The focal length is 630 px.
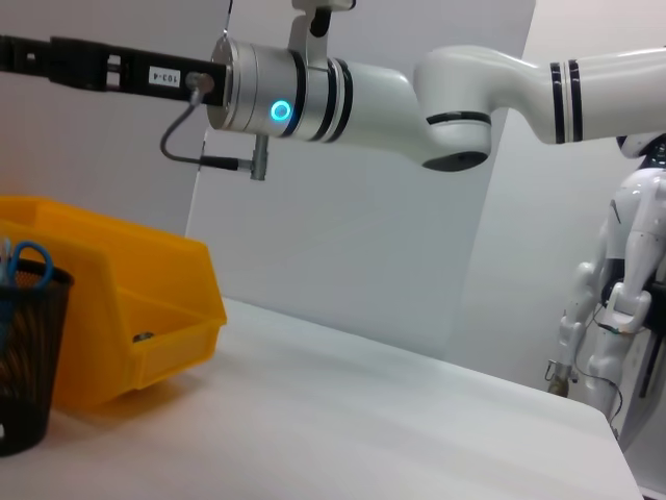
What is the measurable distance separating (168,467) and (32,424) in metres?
0.087

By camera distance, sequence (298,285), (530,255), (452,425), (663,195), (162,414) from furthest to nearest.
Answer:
(530,255) → (663,195) → (298,285) → (452,425) → (162,414)

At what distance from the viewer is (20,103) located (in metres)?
0.569

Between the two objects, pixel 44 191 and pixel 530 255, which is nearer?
pixel 44 191

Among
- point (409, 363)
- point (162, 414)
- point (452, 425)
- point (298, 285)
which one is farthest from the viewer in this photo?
point (298, 285)

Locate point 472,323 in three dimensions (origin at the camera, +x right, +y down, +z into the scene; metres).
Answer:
(0.570, 0.277, 2.465)

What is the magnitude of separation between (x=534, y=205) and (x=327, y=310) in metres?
1.697

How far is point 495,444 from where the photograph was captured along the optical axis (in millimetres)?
580

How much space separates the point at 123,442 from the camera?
430 mm

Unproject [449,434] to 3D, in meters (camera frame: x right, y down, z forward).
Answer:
(0.112, 0.166, 0.579)

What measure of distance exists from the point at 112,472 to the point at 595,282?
2061 millimetres

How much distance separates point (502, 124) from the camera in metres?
0.824

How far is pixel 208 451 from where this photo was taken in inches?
17.46

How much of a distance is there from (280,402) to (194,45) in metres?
0.482

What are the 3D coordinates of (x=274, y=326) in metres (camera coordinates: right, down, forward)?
(-0.066, 0.096, 0.814)

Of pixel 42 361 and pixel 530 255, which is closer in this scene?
pixel 42 361

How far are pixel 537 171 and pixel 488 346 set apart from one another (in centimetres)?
68.8

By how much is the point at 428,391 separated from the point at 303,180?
13.41 inches

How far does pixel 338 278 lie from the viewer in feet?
2.878

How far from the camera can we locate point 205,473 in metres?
0.413

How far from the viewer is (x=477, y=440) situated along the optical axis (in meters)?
0.582

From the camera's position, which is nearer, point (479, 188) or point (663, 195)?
point (479, 188)

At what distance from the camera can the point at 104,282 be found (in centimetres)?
43.0
